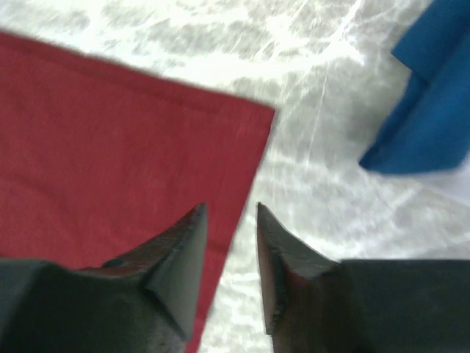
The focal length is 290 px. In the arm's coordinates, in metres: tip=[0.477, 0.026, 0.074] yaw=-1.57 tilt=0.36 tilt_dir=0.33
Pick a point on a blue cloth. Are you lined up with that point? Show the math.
Blue cloth: at (429, 111)
Spot straight below the gripper: (243, 160)
Gap right in the picture: about 0.089 m
Gap up in the picture: about 0.051 m
Picture right, in the arm's axes = (cos(yaw), sin(yaw)) = (cos(-1.57), sin(-1.57)) = (0.001, -1.000)
Picture up, in the arm's axes = (-sin(yaw), cos(yaw)) = (1.000, 0.001)
Move = gap right * picture right + gap up * picture up = 0.089 * (0.001, -1.000) + 0.051 * (1.000, 0.001) = (0.051, -0.089) m
New position = tip + move = (0.477, 0.026) + (0.051, -0.089) = (0.528, -0.063) m
Length of the move = sqrt(0.051^2 + (-0.089)^2) = 0.103 m
Lined up (within 0.02 m)? 0.103 >= 0.02, so no
